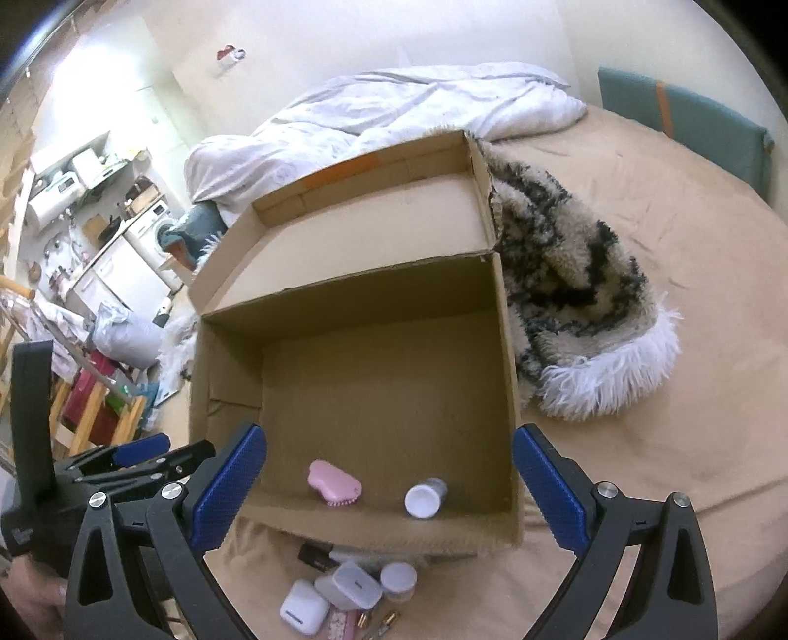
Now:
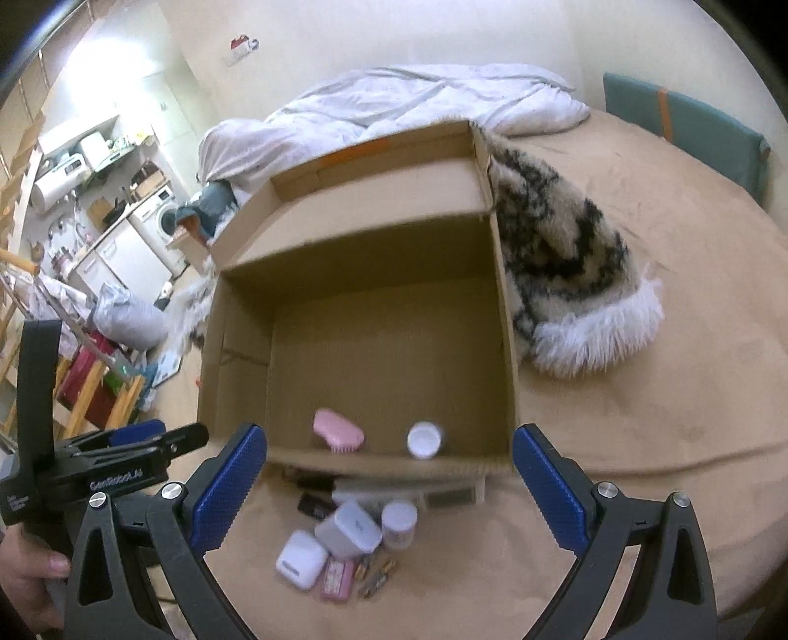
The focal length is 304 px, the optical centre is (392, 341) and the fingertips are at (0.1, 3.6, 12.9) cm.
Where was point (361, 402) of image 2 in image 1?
[357, 453]
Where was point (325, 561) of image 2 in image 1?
[327, 612]
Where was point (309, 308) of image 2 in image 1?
[299, 348]
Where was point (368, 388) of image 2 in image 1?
[364, 438]
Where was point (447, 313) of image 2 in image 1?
[447, 355]
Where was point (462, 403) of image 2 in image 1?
[464, 456]
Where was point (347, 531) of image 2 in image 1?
[347, 591]
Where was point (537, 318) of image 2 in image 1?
[545, 359]
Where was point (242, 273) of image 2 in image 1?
[224, 318]
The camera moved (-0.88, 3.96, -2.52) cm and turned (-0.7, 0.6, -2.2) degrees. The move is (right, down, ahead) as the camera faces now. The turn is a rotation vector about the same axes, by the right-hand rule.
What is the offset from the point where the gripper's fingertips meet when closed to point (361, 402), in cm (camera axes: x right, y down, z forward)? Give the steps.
In image 1: (357, 453)
Lens distortion: too large to triangulate
Depth ≈ 30.4 cm
Right of the camera = (x − centre x) × depth / focal length = (361 − 392) × 30.4 / 304 = -3.1 cm
Down from the camera = (y − centre y) × depth / focal length = (402 − 341) × 30.4 / 304 = 6.1 cm
Offset = (right, down, depth) − fingertips = (-3.1, 6.1, 30.4) − (0.1, 3.6, 12.9) = (-3.2, 2.5, 17.5) cm
Between the fingers? no
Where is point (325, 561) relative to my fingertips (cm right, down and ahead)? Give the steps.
In image 1: (327, 612)
Lens distortion: too large to triangulate
Depth ≈ 21.0 cm
Right of the camera ≈ -5.8 cm
Down from the camera ≈ 19.2 cm
Offset = (right, down, depth) − fingertips = (-5.8, 19.2, 21.0) − (0.1, 3.6, 12.9) = (-5.9, 15.6, 8.1) cm
Between the fingers? no
